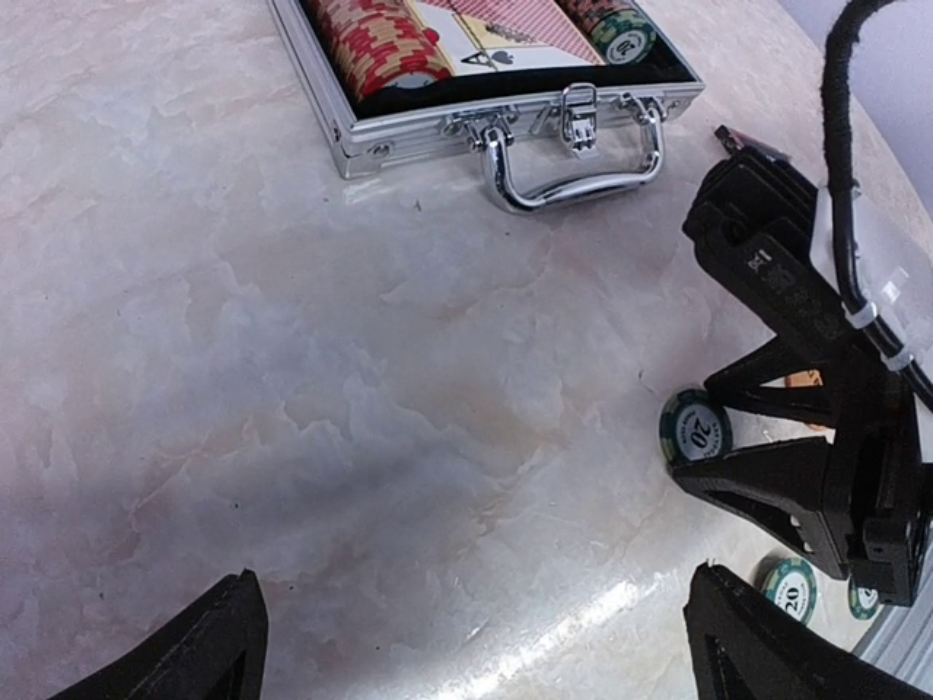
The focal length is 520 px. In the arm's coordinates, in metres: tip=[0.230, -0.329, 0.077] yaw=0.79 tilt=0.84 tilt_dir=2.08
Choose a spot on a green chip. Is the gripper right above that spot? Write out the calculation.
Green chip: pixel (694, 423)
Going straight down, the gripper lands at: (410, 575)
Offset right in the picture ~ 0.118 m
Offset up in the picture ~ 0.054 m
Picture right, in the arm's axes = (cos(yaw), sin(yaw)) = (cos(0.79), sin(0.79)) = (0.704, 0.710)
Picture up, in the arm's axes = (-sin(yaw), cos(yaw)) = (-0.710, 0.704)
Move = offset right * picture right + offset up * picture up = 0.118 * (0.704, 0.710) + 0.054 * (-0.710, 0.704) = (0.045, 0.122) m
Target = tip + move = (0.230, -0.329) + (0.045, 0.122) = (0.275, -0.207) m
Distance to move = sqrt(0.045**2 + 0.122**2) = 0.130 m
Lined up (within 0.02 m)? 0.130 >= 0.02, so no
